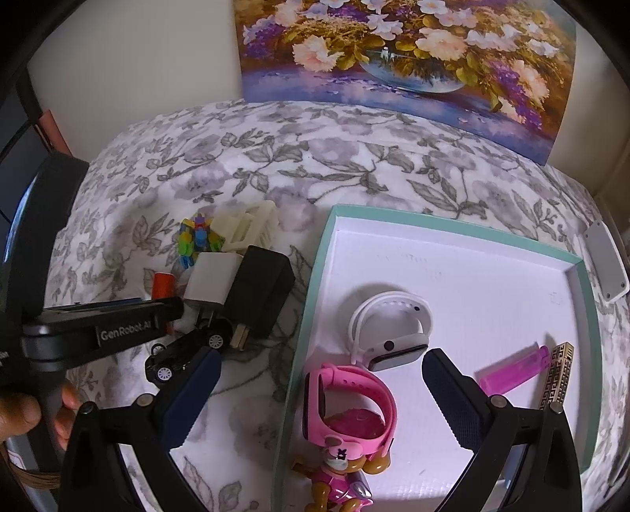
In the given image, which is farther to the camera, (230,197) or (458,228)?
(230,197)

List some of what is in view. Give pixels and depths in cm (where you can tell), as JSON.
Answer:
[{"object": "patterned gold lighter", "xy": [559, 374]}, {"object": "flower painting", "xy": [406, 59]}, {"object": "black toy car", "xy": [185, 351], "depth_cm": 14.5}, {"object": "teal-rimmed white tray", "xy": [315, 284], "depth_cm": 15.7}, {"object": "pink watch", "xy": [351, 406]}, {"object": "pink lighter", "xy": [512, 370], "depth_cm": 12.8}]

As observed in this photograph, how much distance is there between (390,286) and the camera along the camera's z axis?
0.586ft

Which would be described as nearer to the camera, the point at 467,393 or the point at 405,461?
the point at 467,393

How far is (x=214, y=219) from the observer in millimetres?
183

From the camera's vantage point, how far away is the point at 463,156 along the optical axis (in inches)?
9.86

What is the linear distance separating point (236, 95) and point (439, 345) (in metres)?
0.56

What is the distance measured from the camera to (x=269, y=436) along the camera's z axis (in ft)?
0.45

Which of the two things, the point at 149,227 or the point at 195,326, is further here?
the point at 149,227

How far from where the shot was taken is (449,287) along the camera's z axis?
0.570ft

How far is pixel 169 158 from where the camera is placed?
304 mm

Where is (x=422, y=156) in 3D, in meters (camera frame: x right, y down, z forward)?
(0.124, -0.146, 0.247)

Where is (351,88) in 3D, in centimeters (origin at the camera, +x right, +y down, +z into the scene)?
(5.2, -31.1, 30.9)

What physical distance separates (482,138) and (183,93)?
0.65 m

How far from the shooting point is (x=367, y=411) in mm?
118

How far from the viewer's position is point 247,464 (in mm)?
125

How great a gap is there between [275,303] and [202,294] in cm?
5.4

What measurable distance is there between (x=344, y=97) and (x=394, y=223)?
0.29 m
